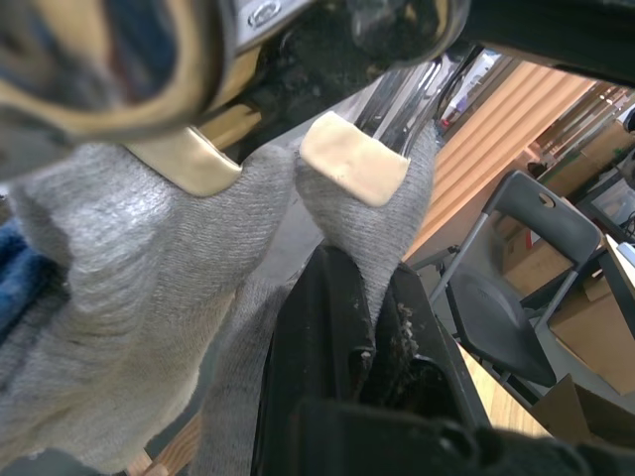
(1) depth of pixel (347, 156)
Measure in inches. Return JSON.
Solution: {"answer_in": 2.7}
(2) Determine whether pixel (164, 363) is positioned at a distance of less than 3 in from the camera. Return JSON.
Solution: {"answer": false}
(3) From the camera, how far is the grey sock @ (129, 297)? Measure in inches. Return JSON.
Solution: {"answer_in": 2.6}
